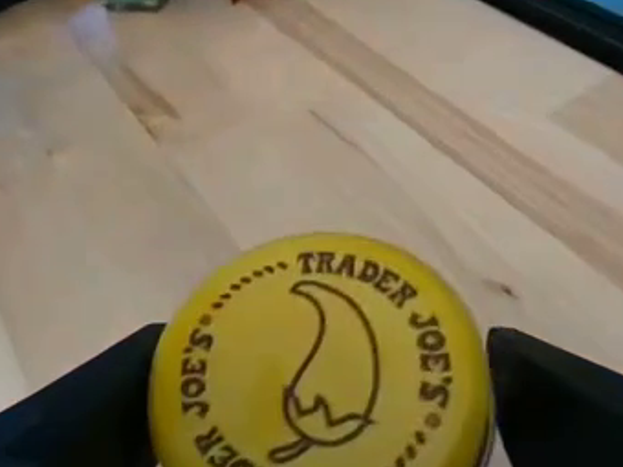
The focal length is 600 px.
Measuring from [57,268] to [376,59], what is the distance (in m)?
0.181

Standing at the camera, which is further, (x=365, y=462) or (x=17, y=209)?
(x=17, y=209)

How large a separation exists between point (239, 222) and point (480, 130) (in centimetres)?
11.1

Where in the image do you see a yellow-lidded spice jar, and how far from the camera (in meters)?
(319, 398), 0.078 meters

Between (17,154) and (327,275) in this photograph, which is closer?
(327,275)

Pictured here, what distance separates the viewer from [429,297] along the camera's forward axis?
0.085m

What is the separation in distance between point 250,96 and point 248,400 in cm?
23.2

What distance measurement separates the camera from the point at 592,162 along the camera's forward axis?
243mm

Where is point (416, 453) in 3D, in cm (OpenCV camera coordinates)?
(1.3, 2.7, 7.3)

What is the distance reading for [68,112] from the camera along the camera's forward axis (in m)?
0.299

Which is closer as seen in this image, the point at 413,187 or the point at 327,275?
the point at 327,275

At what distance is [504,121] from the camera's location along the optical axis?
0.263 metres

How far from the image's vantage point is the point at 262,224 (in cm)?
23.9

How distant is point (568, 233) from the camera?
22.3cm

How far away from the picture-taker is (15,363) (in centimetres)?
20.9

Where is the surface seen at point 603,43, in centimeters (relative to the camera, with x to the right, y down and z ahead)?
(13.2, -8.7, 28.3)

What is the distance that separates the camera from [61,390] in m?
0.074

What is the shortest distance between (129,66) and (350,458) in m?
0.292
